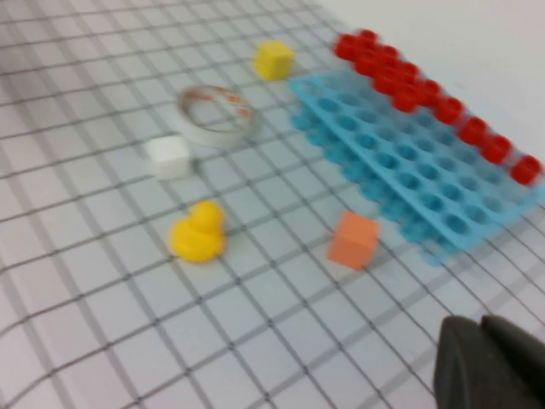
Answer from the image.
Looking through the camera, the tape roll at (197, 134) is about 556 millimetres away.
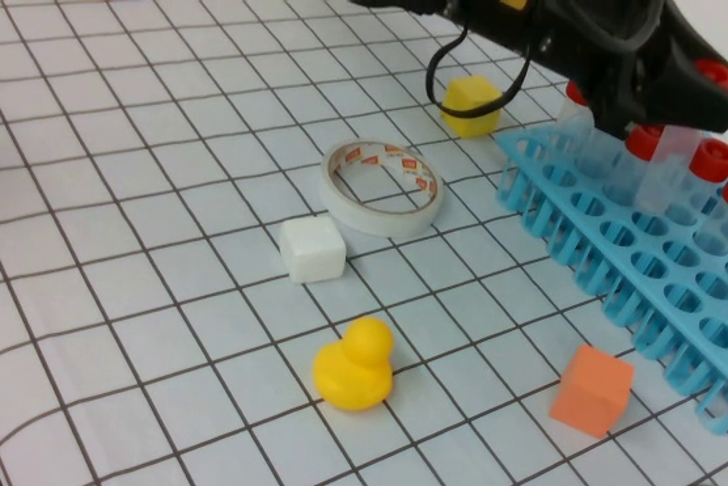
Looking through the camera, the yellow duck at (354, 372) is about 448 millimetres away.
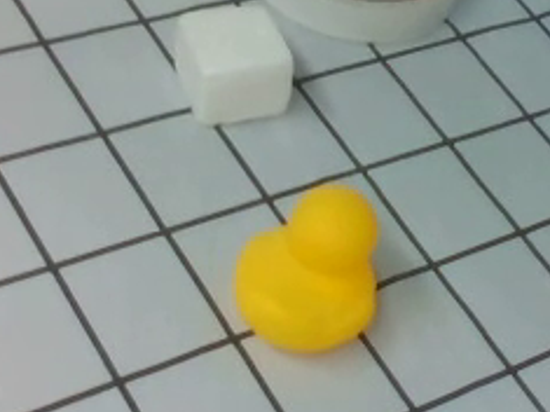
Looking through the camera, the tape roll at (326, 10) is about 562 millimetres away.
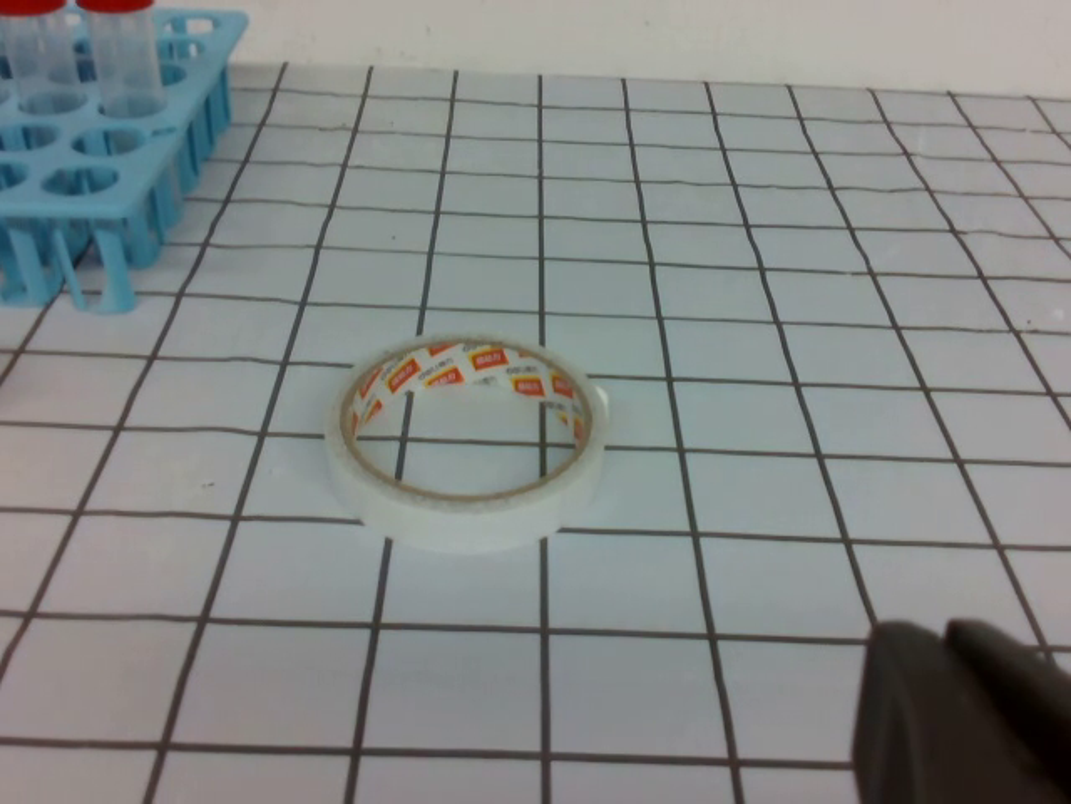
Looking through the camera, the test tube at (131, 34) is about 409 millimetres away.
